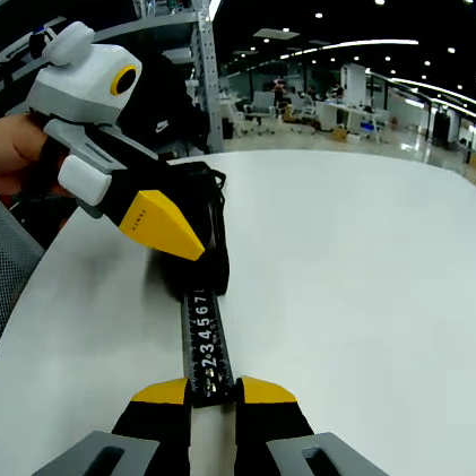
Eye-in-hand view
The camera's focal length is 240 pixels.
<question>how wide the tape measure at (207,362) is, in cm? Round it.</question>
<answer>Maybe 2 cm.</answer>
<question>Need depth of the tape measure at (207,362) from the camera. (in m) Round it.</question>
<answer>About 0.12 m.</answer>
